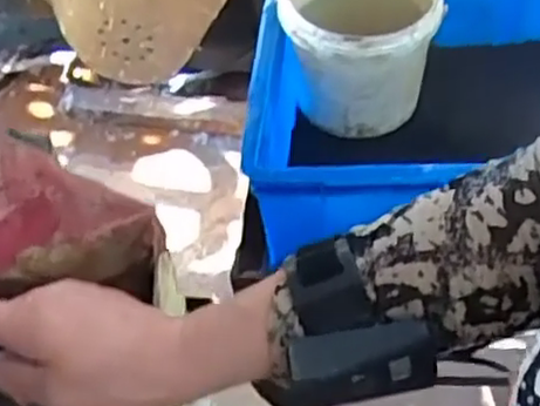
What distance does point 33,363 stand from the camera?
16.06 inches

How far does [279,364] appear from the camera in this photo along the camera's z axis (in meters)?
0.401

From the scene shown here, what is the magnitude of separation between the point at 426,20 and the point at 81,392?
50.6 cm

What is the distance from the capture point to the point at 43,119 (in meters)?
1.895

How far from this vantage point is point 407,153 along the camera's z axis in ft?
3.461

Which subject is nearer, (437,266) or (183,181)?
(437,266)

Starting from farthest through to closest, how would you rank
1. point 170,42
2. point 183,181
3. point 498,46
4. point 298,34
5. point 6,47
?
1. point 6,47
2. point 183,181
3. point 170,42
4. point 498,46
5. point 298,34

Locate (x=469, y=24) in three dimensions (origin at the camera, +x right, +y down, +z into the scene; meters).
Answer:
(0.233, -0.209, 0.904)

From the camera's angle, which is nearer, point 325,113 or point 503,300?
point 503,300

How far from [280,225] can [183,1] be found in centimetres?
90.1

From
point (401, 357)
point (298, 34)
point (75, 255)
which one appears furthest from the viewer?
point (298, 34)

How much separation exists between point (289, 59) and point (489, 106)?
0.308 m

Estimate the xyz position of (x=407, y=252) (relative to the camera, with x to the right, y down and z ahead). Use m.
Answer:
(0.067, 0.024, 0.385)

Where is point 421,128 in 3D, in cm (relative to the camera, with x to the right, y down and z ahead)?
(19.9, -9.8, 102.6)

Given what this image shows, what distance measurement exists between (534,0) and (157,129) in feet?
3.638

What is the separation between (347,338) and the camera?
37.5 centimetres

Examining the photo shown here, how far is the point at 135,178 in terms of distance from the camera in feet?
5.817

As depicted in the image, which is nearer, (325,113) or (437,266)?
(437,266)

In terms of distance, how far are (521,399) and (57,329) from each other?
0.239m

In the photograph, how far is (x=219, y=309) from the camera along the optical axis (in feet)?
1.368

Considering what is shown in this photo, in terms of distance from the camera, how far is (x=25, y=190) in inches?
20.87

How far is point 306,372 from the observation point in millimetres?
363

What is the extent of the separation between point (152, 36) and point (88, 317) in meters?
1.235
